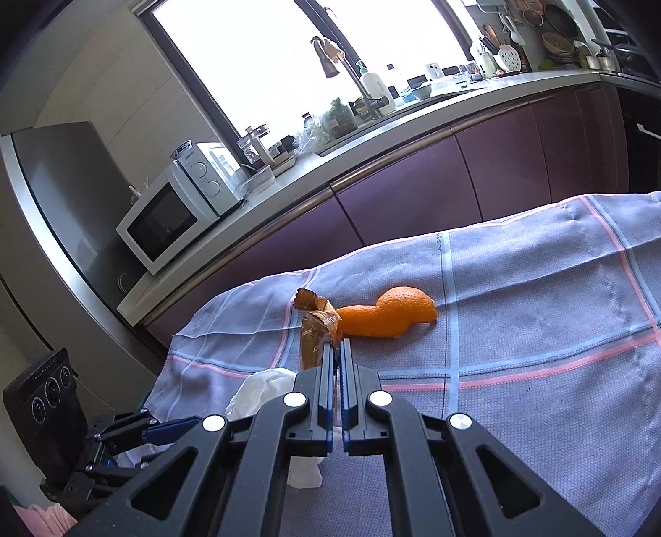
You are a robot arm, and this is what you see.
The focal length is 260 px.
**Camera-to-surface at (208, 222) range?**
The surface at (208, 222) lies at roughly 28.8 inches from the camera.

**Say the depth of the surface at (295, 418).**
The distance between the lens and the surface at (295, 418) is 2.8 inches.

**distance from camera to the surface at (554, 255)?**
The estimated depth of the surface at (554, 255) from the camera is 5.7 inches.

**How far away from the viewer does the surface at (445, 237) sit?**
The surface at (445, 237) has a depth from the camera of 9.2 inches.

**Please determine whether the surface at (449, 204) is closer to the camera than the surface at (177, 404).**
No.

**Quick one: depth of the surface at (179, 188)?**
The z-distance from the camera to the surface at (179, 188) is 25.9 inches.

